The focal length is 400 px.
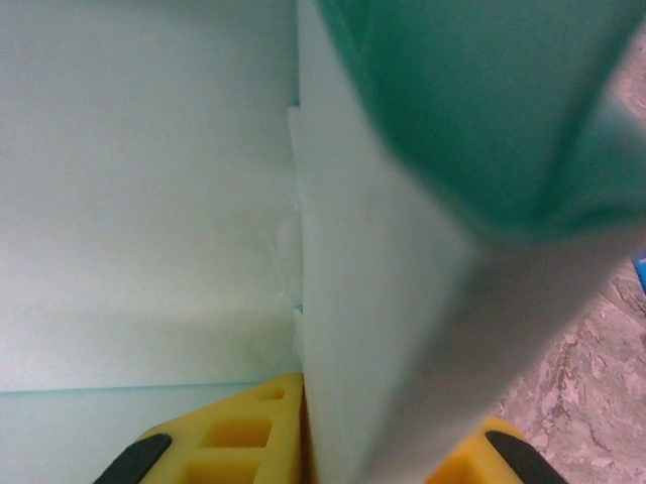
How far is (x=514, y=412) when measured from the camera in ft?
0.705

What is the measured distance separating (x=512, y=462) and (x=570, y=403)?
21.7 centimetres

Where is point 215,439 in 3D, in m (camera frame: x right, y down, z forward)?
(-0.019, 0.035, 0.069)

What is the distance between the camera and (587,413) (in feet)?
0.750

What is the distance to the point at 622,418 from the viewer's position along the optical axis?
0.235 meters

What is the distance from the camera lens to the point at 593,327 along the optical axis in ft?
0.810

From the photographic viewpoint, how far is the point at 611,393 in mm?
237

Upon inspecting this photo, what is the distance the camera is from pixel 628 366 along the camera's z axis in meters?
0.246

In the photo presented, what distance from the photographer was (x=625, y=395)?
0.786ft

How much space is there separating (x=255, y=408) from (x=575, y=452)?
0.754 feet

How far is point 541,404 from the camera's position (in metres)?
0.221

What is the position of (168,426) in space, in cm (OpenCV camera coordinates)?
(-2.7, 3.2, 6.8)

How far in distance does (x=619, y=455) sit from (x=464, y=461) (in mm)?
244

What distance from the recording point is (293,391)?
80mm

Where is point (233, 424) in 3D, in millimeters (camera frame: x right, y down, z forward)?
(-17, 33, 72)
